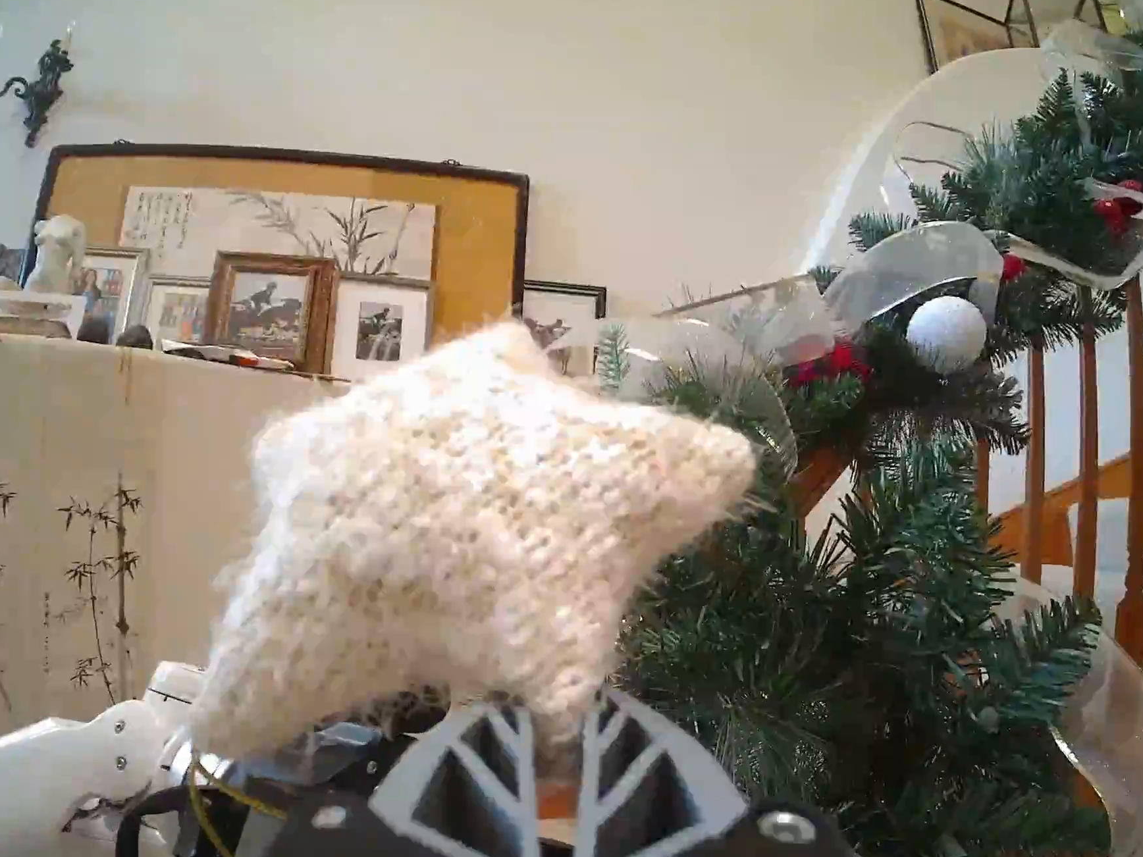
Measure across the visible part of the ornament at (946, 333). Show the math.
Actual size ≈ 6.4 cm
Edges: (919, 354), (978, 310)
Apparent size = √((978 - 919)² + (354 - 310)²) = 74 px
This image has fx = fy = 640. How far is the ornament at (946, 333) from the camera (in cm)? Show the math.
Distance = focal length × actual size / apparent size = 640 × 6.4 / 74 = 55.4 cm
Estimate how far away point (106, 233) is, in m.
1.625
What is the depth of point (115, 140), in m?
1.641
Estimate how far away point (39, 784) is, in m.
0.280
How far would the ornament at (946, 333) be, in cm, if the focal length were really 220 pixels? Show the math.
Distance = focal length × actual size / apparent size = 220 × 6.4 / 74 = 19.0 cm
